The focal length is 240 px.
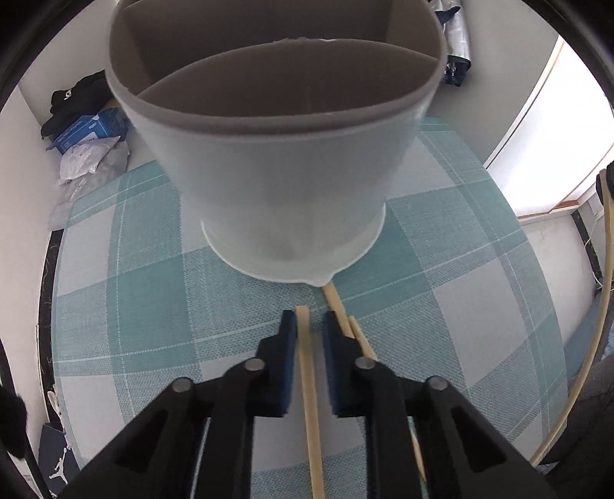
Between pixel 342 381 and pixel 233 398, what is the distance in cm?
3.8

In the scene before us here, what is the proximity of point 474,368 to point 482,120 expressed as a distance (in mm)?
335

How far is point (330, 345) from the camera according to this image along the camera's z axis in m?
0.096

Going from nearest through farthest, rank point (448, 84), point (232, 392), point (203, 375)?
point (232, 392) < point (203, 375) < point (448, 84)

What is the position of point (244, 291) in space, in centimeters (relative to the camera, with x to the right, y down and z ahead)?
(-3.6, 1.7, 13.2)

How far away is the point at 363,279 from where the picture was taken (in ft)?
0.446

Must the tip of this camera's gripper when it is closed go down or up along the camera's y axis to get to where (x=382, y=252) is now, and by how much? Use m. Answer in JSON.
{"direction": "up", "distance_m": 0.041}

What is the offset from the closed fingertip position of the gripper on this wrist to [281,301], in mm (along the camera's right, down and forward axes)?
(-14, -13, 0)

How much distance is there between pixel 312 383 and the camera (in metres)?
0.111

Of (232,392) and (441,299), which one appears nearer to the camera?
(232,392)

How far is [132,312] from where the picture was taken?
0.122 m

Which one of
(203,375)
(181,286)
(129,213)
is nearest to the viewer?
(203,375)

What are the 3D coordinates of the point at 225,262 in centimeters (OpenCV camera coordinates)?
(-5.0, 0.0, 13.8)

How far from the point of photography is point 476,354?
0.378ft

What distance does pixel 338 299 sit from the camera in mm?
128

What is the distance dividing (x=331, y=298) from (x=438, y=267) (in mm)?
75

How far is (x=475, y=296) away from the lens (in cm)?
13.1

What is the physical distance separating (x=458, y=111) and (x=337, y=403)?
42.2cm

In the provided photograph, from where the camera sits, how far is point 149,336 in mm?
117

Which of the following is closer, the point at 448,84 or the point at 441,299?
the point at 441,299

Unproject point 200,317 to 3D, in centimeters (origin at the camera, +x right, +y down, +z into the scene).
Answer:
(-6.1, 3.2, 12.4)

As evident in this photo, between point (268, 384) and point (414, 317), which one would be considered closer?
point (268, 384)

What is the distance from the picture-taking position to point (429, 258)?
0.142 m

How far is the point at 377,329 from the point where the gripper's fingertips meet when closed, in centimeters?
4.0

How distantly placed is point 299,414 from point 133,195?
210 millimetres

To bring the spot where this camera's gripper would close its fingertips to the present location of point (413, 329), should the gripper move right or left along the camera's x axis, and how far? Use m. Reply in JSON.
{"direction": "right", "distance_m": 0.062}

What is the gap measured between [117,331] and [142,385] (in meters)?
0.041
